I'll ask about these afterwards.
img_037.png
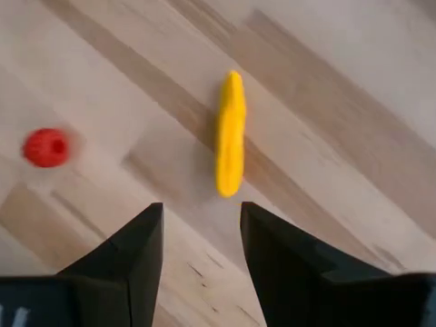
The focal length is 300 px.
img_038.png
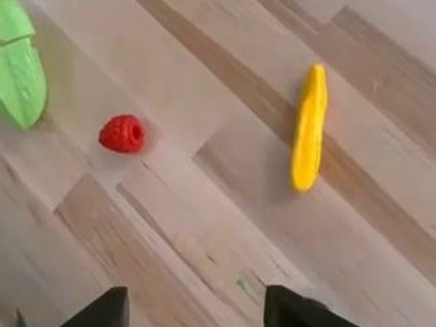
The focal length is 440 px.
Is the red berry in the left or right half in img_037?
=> Left
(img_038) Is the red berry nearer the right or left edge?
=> Left
